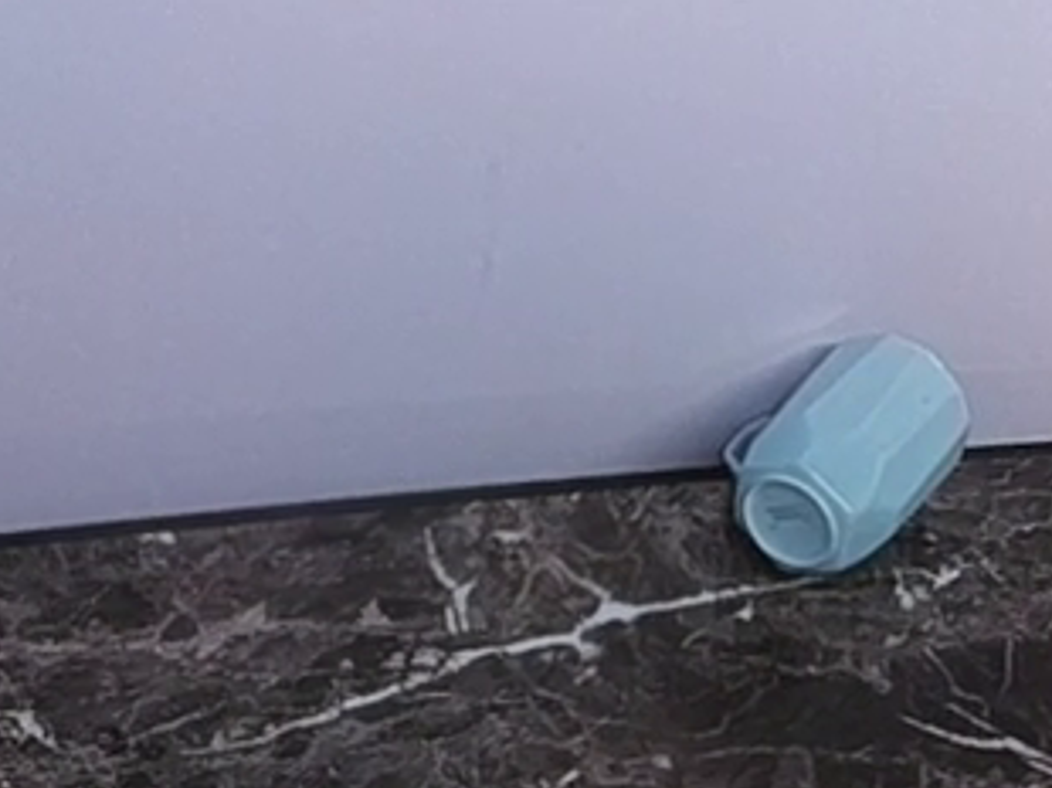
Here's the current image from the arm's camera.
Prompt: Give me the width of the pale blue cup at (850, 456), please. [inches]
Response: 2.9 inches

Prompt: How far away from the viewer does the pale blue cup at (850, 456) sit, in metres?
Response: 0.497 metres

